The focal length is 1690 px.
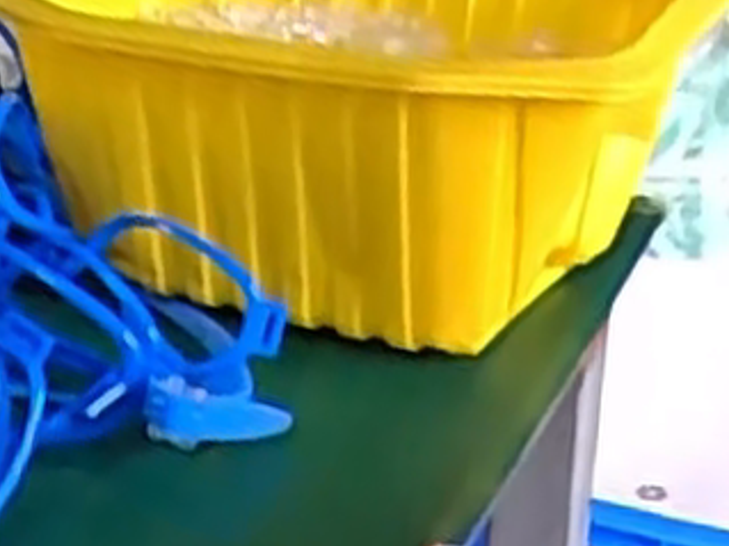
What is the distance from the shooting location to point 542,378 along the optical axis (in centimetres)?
62.4

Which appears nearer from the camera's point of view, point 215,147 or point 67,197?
point 215,147

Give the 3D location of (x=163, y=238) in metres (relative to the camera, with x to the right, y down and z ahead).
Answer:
(-0.071, -0.012, 0.598)

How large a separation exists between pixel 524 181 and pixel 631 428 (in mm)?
789

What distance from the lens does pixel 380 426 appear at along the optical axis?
23.19 inches

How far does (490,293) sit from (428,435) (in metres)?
0.057

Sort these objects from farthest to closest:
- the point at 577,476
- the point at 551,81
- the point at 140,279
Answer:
1. the point at 577,476
2. the point at 140,279
3. the point at 551,81

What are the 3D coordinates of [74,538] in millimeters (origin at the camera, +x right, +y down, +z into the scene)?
(-92, 84, 532)

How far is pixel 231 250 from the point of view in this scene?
60.1 cm

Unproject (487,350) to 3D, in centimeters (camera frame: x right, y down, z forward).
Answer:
(4.4, 2.8, 60.0)

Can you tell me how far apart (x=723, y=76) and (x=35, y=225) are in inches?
29.25

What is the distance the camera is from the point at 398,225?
0.559m

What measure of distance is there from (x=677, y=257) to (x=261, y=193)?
2.211 ft

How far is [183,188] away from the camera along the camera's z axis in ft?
1.975

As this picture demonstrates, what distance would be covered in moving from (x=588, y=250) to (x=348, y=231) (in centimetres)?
11.3

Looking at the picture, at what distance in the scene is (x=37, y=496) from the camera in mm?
533

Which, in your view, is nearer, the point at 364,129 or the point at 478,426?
the point at 364,129

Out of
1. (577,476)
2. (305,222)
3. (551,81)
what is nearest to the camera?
(551,81)

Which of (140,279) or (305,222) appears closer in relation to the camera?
(305,222)

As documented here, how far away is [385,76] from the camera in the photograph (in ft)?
1.716

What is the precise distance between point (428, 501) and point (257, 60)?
0.524ft

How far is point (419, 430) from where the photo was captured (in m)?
0.593

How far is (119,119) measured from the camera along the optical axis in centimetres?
59.9
